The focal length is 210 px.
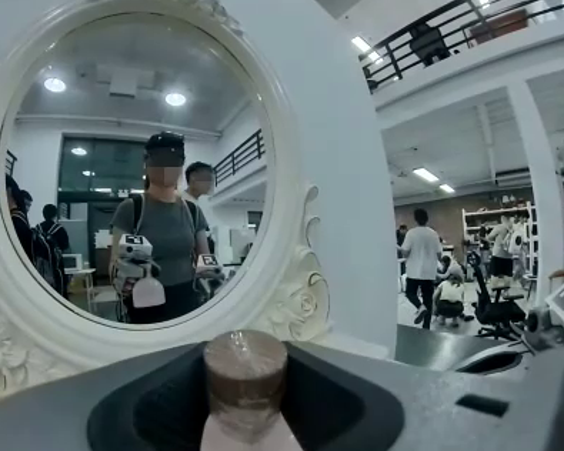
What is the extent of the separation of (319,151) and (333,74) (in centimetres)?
35.0

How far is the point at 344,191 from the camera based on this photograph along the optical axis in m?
0.56

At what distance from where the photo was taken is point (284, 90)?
1.364 ft

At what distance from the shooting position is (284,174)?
1.328 feet

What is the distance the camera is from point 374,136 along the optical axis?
2.533ft

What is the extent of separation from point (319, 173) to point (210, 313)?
1.210 feet

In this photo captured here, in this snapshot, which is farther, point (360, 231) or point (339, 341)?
point (360, 231)

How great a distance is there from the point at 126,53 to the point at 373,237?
73.9 centimetres

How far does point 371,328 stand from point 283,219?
19.06 inches

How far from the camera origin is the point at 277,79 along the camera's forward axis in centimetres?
40.5

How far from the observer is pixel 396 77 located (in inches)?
97.69

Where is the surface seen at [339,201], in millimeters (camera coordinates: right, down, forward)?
(139, -57, 530)

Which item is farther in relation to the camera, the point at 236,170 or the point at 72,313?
the point at 236,170

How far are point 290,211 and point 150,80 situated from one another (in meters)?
0.36

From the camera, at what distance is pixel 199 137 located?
0.35 m

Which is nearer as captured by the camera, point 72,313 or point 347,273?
point 72,313

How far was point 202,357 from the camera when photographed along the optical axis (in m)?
0.07

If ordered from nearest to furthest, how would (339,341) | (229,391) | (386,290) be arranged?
(229,391), (339,341), (386,290)

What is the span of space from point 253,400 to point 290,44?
2.308ft

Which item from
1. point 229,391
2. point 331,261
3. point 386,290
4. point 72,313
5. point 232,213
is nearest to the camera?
point 229,391

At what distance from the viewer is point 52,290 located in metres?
0.17

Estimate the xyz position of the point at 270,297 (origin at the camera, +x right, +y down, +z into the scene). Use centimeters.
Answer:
(-1.6, 11.8, 34.0)

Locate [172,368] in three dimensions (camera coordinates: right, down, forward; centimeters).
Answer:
(-3.6, 5.0, 5.9)
